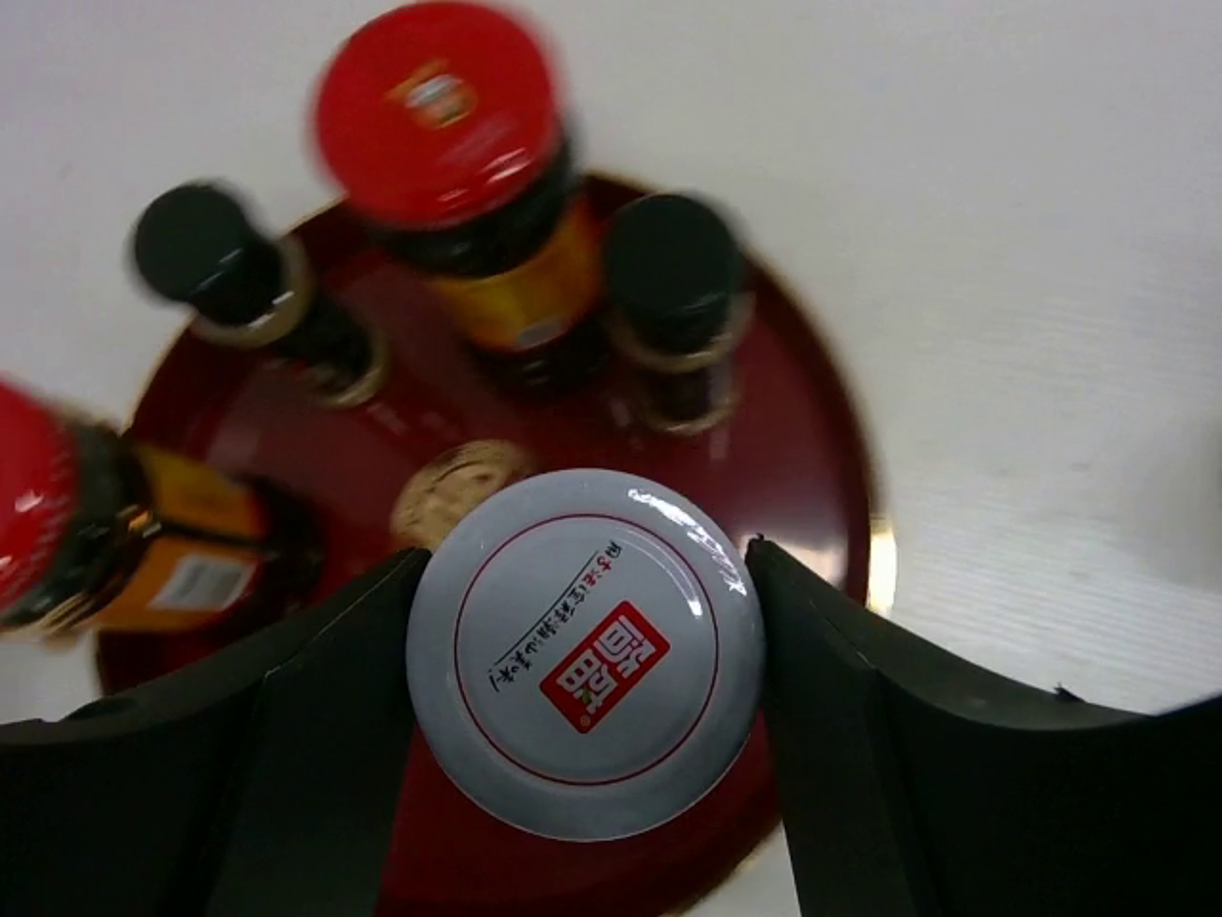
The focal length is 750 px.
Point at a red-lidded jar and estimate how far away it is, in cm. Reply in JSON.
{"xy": [443, 134], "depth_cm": 18.4}
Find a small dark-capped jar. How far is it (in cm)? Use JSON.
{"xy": [673, 256], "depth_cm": 20.2}
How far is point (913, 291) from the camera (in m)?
0.304
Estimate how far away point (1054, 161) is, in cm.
31.1
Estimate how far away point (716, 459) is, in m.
0.294
